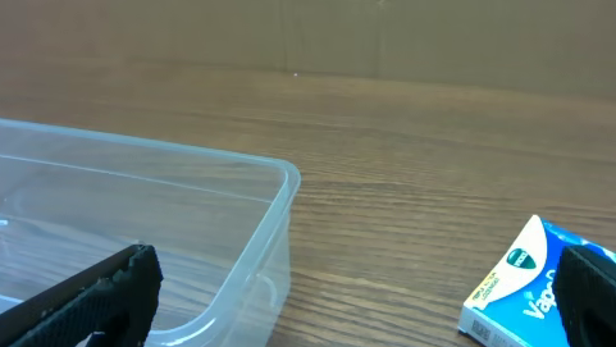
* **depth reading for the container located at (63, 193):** 349 millimeters.
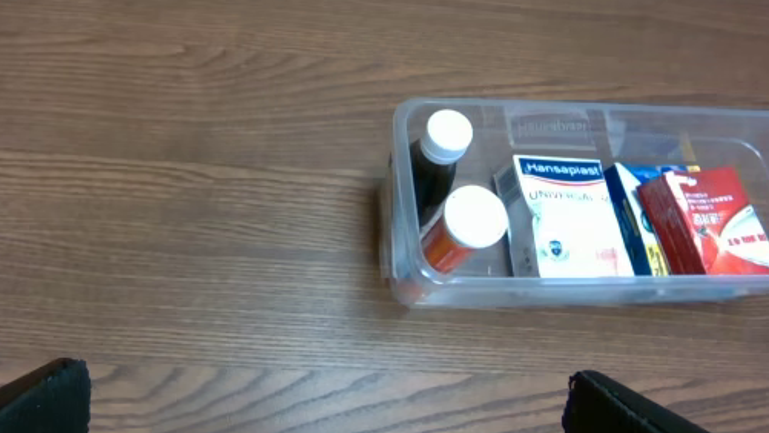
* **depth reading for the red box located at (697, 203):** 369 millimeters.
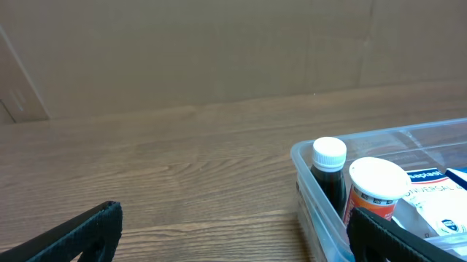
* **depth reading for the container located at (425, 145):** 272 millimeters.
